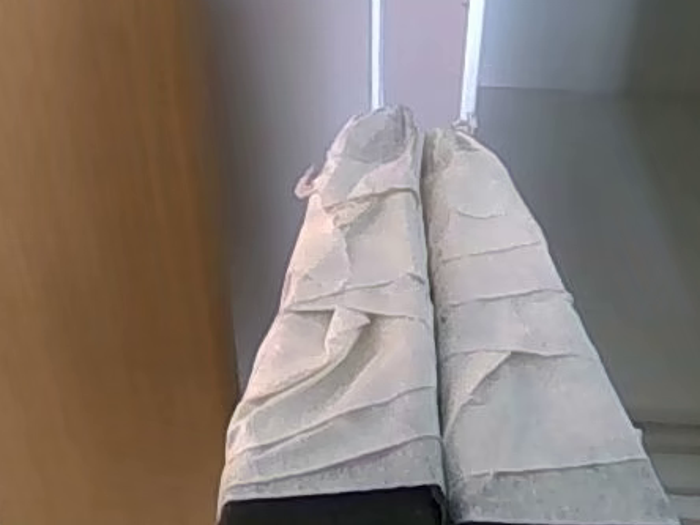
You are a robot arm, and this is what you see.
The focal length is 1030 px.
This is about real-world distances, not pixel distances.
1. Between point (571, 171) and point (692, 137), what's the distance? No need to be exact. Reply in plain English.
Approximately 15 centimetres.
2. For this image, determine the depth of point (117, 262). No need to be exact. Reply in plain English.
Looks like 49 centimetres.
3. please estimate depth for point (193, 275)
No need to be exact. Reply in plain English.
About 50 centimetres.
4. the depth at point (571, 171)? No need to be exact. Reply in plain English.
Somewhere near 107 centimetres.
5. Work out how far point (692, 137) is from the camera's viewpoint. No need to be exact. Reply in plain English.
It's 111 centimetres away.
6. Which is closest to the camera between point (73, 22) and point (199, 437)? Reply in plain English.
Point (73, 22).
